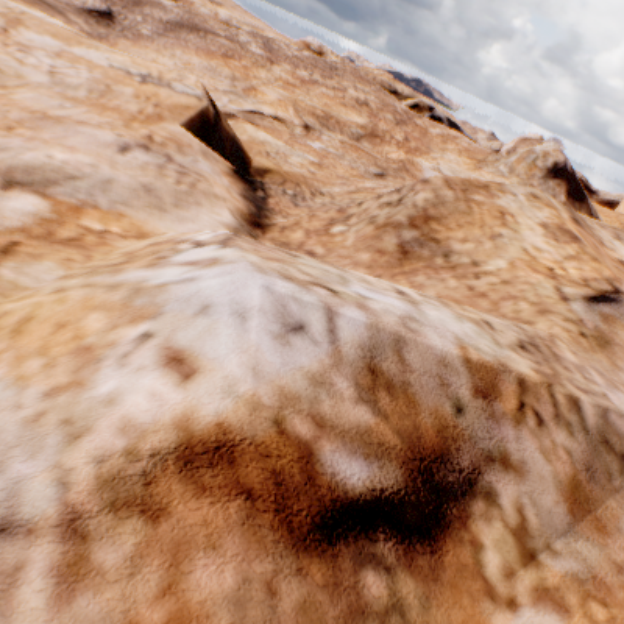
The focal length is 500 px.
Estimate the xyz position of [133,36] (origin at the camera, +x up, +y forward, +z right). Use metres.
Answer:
(8.71, 17.55, -5.64)

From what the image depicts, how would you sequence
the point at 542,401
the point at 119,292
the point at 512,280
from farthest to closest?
the point at 512,280
the point at 542,401
the point at 119,292

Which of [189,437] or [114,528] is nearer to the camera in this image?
[114,528]

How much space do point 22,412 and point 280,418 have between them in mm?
1447

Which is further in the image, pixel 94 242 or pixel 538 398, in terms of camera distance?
pixel 94 242

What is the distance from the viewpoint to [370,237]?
22.4ft

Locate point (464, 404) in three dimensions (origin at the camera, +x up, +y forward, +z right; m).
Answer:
(-0.65, 3.36, 1.07)

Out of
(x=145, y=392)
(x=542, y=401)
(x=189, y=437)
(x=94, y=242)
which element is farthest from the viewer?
(x=94, y=242)

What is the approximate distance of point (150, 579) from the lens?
218cm

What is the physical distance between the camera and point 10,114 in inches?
259

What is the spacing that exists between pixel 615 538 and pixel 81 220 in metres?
5.46

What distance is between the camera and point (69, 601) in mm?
2163

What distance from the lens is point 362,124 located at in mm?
21551

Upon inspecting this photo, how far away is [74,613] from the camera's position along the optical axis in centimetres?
213

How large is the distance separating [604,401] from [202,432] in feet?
10.8

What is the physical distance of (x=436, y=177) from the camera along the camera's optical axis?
7.55 metres

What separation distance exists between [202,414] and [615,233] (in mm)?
8807

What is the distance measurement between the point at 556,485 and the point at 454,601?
4.13 feet

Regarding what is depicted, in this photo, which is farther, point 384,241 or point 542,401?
point 384,241

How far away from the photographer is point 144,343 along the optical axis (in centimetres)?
302

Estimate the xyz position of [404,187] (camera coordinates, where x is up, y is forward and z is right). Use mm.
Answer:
(1845, 7725, 1433)

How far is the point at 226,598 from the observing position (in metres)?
2.10

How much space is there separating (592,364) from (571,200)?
2068 centimetres
